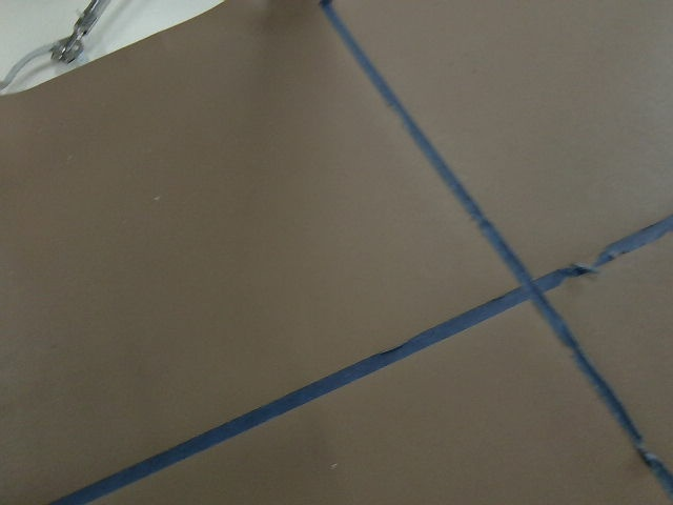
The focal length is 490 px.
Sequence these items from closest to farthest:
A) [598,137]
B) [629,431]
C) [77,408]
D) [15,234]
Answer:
1. [629,431]
2. [77,408]
3. [598,137]
4. [15,234]

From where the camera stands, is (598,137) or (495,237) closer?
(495,237)

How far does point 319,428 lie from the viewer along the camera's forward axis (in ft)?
1.00

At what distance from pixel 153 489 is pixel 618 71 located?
488 millimetres

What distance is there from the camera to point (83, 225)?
419 millimetres

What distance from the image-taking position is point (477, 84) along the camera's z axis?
44.1 cm

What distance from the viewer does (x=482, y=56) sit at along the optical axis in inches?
18.09

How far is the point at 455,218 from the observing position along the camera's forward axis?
371 mm

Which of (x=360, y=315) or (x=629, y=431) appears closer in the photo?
(x=629, y=431)

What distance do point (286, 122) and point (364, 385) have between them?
25.3cm

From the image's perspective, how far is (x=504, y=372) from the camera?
308mm

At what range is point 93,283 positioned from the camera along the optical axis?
38.7 cm

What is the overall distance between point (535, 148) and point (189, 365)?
1.029ft

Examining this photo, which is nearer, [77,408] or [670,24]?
[77,408]

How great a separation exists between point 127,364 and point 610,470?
314 millimetres

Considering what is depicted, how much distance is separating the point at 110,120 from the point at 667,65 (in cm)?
51.5

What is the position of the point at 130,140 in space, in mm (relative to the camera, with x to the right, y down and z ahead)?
(-196, -109, 466)

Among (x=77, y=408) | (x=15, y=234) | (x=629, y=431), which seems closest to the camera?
(x=629, y=431)

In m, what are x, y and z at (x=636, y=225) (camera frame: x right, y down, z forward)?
(0.213, -0.021, 0.347)

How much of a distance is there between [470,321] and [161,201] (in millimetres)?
274

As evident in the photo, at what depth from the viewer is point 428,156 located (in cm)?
40.6

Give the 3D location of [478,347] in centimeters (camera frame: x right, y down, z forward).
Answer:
(9.2, 6.0, 31.8)

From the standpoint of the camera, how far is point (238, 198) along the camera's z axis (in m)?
0.41
